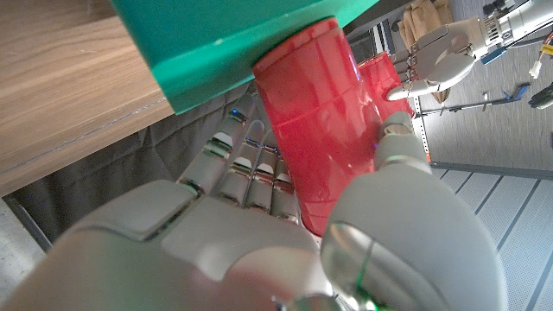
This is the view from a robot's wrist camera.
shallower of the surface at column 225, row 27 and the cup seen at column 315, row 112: the surface at column 225, row 27
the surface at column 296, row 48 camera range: 0.092 m
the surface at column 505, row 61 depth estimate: 1.413 m
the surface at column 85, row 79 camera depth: 0.204 m
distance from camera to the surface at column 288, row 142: 0.108 m
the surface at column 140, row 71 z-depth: 0.250 m
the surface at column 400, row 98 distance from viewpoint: 0.341 m
